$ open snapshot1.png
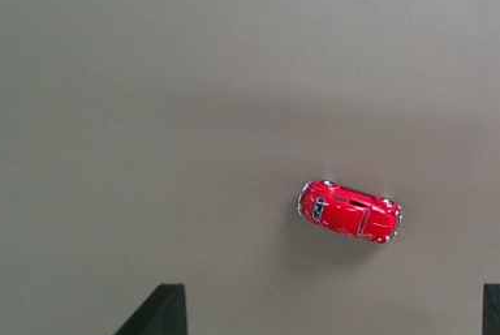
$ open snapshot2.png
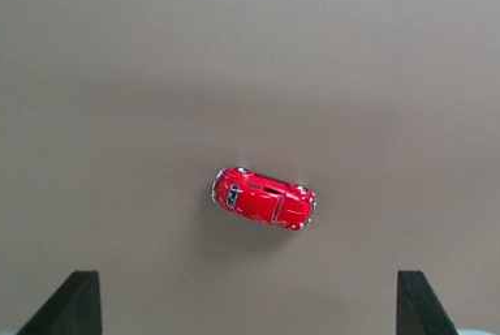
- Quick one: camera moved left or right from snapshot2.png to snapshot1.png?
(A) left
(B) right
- (A)
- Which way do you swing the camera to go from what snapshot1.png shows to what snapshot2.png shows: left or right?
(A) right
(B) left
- (A)
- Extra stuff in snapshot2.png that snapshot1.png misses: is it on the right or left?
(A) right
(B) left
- (A)
